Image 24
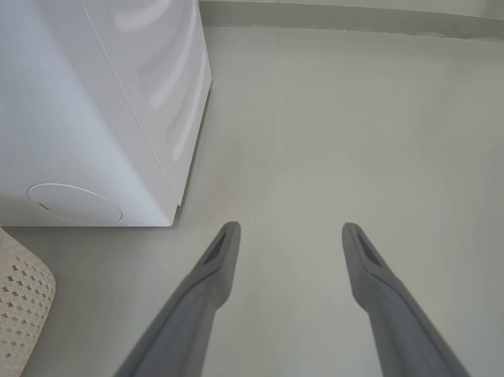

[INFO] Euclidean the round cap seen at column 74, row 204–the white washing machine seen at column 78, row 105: 18 centimeters
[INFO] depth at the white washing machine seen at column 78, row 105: 24 centimeters
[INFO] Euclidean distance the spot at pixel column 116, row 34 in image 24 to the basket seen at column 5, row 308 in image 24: 31 centimeters
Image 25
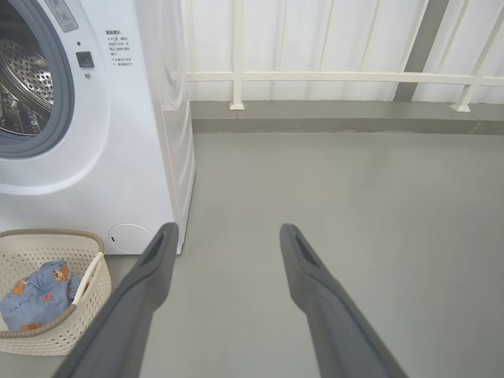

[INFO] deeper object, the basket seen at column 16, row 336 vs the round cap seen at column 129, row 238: The round cap
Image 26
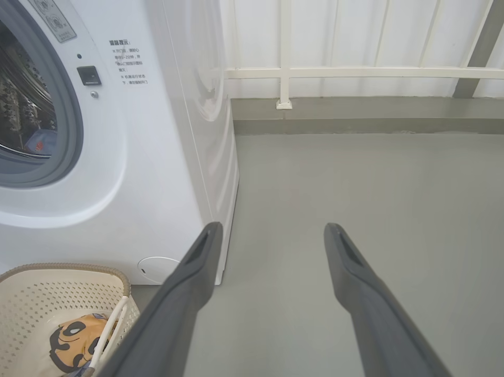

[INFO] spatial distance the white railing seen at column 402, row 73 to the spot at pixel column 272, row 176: 74 centimeters
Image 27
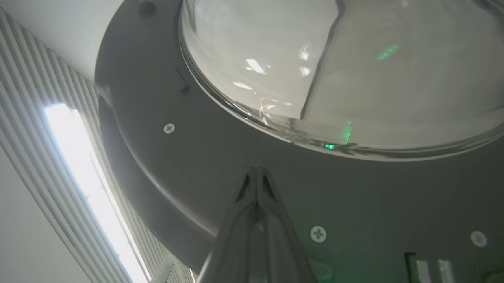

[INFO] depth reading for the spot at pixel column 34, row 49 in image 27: 107 centimeters
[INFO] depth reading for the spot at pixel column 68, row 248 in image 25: 53 centimeters
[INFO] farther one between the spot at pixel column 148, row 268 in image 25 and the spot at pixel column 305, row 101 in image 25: The spot at pixel column 305, row 101 in image 25
